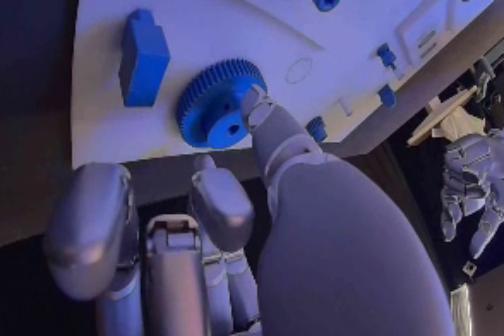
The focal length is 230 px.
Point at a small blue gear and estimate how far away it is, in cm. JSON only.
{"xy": [208, 114], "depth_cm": 12.5}
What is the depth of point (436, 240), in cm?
242.8
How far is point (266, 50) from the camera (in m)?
0.127
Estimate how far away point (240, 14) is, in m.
0.096
